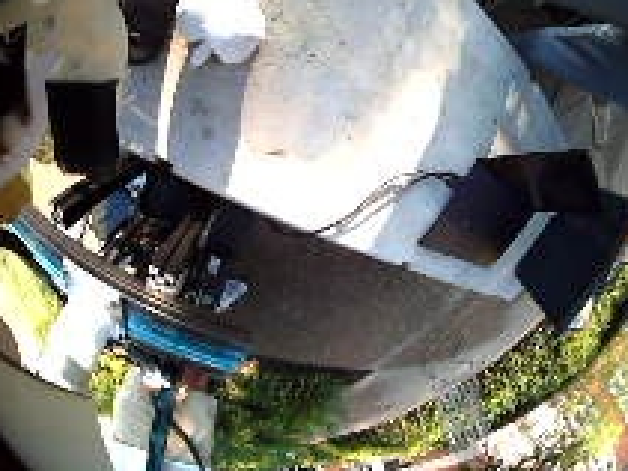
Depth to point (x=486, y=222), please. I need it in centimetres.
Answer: Somewhere near 48.5 centimetres.
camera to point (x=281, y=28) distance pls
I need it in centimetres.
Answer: Roughly 24.5 centimetres from the viewpoint.
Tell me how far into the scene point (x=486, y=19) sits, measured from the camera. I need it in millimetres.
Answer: Around 223 millimetres.
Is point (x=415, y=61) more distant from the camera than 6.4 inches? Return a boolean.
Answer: True
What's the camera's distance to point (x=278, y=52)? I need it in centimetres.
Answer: Looks like 26.7 centimetres.
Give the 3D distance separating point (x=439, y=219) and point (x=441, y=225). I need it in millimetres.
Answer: roughly 20 millimetres
